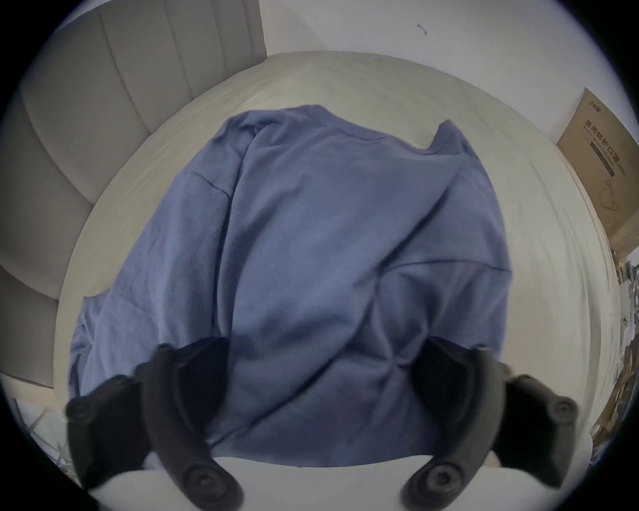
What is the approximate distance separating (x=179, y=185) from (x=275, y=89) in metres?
0.254

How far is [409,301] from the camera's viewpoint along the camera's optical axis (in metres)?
0.090

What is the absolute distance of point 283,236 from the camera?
0.106 meters

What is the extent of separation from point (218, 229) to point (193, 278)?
0.035 m

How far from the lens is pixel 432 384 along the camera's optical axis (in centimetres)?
6.9

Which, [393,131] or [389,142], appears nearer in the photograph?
[389,142]

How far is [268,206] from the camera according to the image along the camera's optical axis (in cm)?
11.3

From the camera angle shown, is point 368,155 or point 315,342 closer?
point 315,342

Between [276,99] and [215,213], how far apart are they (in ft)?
0.737

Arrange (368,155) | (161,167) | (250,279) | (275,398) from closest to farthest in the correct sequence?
(275,398) < (250,279) < (368,155) < (161,167)

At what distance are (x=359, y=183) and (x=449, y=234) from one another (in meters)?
0.062

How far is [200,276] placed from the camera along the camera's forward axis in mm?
101

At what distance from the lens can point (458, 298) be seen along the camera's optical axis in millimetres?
91

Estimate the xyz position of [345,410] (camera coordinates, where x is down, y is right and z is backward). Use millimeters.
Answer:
(74, 12, -73)

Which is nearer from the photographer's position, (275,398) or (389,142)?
(275,398)

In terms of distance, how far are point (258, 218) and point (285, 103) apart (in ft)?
0.690

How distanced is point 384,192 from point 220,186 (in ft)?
0.364

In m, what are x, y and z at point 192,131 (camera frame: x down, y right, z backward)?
(-0.177, -0.183, -0.201)

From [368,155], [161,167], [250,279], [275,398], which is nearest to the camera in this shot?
[275,398]

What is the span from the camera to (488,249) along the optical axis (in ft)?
0.316

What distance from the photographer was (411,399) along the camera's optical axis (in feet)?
0.255

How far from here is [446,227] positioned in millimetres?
99

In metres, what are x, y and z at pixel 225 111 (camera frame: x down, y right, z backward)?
(-0.219, -0.144, -0.218)
